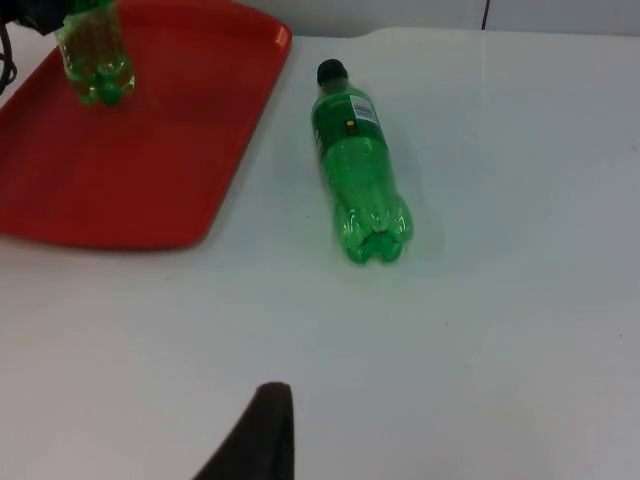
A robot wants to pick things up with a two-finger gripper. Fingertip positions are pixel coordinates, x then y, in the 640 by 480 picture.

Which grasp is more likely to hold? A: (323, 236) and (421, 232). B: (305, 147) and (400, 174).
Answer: B

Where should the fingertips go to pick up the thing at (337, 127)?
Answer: [[311, 176], [401, 164]]

